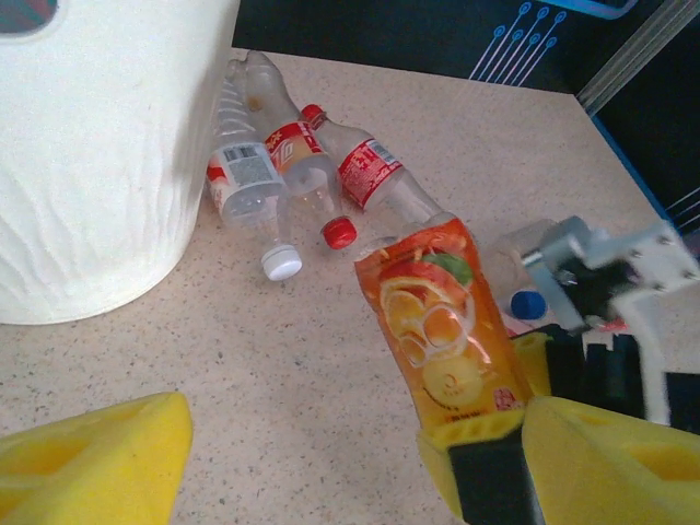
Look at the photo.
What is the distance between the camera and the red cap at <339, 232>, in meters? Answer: 0.395 m
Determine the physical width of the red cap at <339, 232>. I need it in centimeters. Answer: 3.0 cm
